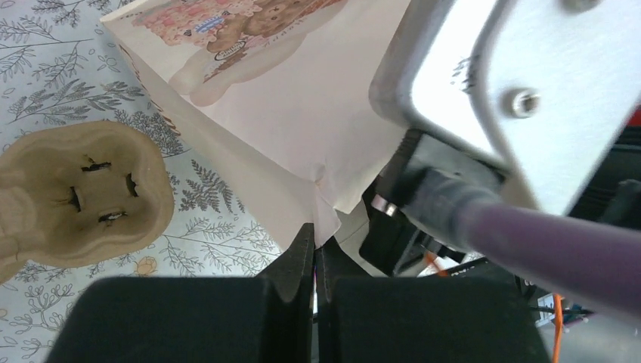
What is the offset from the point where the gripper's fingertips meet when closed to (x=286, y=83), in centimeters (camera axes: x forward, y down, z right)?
(1.5, -7.0, -1.6)

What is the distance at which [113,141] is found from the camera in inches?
10.13

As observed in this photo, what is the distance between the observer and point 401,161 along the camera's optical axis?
68 millimetres

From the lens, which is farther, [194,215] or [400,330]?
[194,215]

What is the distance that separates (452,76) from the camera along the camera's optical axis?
6.0 cm

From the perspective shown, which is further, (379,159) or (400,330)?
(379,159)

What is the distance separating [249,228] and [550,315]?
1.649 feet

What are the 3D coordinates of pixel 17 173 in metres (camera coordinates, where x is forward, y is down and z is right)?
(0.235, -0.008, -0.223)

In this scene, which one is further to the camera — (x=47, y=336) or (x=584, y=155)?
(x=47, y=336)

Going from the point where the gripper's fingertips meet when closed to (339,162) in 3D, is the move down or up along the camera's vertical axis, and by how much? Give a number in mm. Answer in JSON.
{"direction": "up", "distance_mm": 27}

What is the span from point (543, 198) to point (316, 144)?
83 mm

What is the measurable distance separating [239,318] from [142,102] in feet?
1.146

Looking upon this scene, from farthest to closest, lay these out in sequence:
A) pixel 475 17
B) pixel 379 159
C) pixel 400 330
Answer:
pixel 379 159, pixel 475 17, pixel 400 330

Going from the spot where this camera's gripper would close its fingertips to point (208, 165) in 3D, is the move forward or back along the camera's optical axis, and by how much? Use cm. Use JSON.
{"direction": "forward", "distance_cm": 19.3}

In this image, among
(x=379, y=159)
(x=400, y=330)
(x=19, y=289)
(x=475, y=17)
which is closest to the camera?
(x=400, y=330)

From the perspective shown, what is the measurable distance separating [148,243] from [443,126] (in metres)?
0.264

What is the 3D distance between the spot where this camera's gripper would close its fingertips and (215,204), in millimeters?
224

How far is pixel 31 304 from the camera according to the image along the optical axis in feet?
0.953

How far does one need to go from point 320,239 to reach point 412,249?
34 millimetres

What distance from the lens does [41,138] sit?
0.773 feet

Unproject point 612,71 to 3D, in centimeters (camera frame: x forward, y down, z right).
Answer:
(6.0, -2.1, 5.4)

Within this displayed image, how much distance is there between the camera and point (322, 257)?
3.97 inches

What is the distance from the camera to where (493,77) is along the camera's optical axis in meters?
0.058

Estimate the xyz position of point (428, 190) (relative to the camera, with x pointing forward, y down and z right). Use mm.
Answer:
(66, 1, 22)

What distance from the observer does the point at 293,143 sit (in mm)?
139

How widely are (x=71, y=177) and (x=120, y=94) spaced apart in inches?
3.67

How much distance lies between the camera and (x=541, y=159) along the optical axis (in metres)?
0.063
